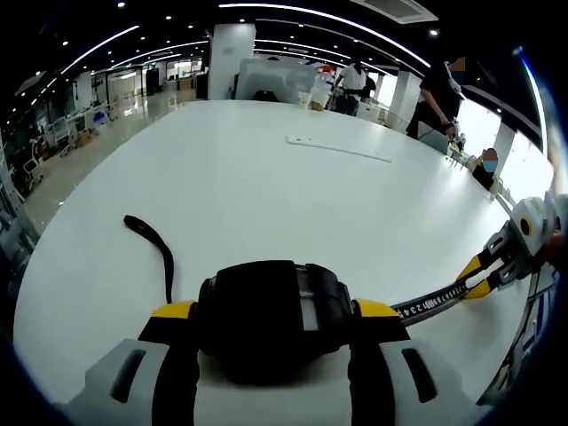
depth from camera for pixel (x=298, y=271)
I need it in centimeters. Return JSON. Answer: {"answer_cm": 7.6}
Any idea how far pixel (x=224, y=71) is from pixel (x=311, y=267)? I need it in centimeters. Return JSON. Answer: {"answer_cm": 519.5}
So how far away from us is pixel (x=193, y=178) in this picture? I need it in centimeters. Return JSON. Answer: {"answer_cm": 26.2}
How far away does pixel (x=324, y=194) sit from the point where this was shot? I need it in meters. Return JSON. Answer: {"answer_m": 0.274}
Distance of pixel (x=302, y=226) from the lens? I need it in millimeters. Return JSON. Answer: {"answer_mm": 219}
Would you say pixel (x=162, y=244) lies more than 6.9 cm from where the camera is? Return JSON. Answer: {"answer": true}
